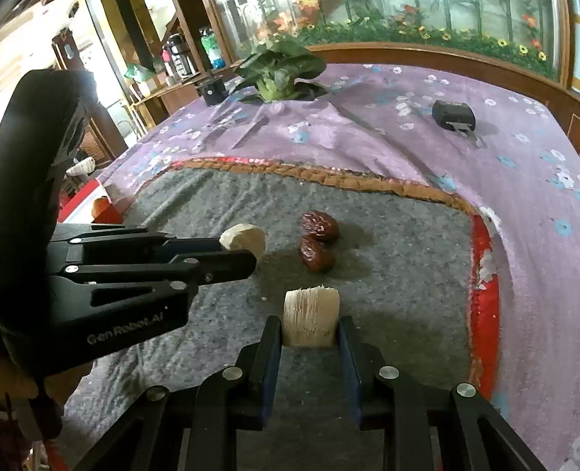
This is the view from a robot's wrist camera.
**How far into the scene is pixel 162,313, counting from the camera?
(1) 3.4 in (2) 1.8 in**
(1)

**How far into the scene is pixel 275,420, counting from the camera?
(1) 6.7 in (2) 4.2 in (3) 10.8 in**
(2)

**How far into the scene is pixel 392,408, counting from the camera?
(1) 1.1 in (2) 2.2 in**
(2)

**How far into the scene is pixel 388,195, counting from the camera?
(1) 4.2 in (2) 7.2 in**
(2)

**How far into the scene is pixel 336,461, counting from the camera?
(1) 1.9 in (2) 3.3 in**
(2)

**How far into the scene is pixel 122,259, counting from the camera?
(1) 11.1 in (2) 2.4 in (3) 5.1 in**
(3)

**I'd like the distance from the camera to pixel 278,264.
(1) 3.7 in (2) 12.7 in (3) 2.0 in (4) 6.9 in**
(4)

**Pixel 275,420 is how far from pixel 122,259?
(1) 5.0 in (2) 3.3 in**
(1)

